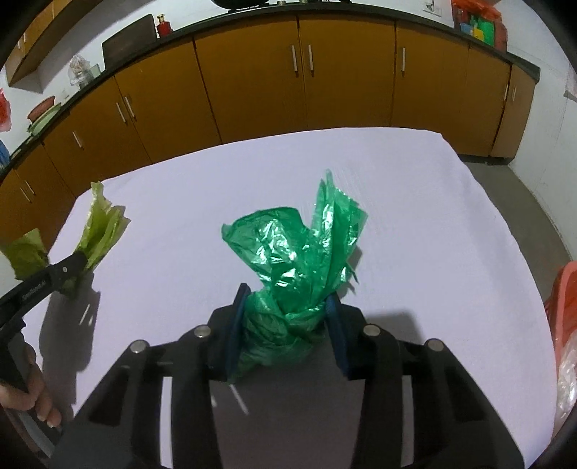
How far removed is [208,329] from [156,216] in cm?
16.5

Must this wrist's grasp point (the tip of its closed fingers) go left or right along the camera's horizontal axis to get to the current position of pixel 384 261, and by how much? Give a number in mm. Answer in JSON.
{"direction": "right", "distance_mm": 62}

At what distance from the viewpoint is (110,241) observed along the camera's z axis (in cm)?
17.3

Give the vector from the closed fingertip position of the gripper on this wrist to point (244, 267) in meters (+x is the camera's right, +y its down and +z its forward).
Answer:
(-0.030, -0.015, 0.018)

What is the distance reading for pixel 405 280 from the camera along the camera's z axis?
0.12 metres

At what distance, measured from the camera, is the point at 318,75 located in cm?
66.8

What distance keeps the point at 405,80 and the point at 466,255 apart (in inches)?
35.95

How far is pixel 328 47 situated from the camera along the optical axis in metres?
0.57

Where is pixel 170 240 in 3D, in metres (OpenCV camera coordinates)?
(-0.100, 0.004, 0.171)

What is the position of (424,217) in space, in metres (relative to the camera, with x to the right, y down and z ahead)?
(0.108, -0.014, 0.149)

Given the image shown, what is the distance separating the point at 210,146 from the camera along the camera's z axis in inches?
34.85

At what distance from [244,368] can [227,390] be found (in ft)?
0.06

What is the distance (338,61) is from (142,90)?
2.568 ft

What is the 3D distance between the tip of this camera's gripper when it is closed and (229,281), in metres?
0.04

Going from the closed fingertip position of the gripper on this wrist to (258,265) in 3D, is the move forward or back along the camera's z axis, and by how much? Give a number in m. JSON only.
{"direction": "back", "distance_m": 0.027}

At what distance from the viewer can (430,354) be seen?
59 mm

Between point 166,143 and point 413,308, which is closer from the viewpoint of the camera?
point 413,308

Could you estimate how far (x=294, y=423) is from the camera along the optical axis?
83mm

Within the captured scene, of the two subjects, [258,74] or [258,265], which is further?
[258,74]

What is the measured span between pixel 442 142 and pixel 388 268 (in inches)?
7.19

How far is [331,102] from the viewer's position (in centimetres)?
75.7

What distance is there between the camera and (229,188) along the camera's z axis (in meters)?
0.20

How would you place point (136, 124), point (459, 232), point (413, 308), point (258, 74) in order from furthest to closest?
point (136, 124) → point (258, 74) → point (459, 232) → point (413, 308)

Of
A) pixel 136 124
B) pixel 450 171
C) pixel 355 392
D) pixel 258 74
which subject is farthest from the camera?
pixel 136 124

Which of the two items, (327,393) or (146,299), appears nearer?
(327,393)

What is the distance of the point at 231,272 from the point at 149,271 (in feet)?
0.24

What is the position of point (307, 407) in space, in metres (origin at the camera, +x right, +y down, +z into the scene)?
(0.010, 0.087, 0.088)
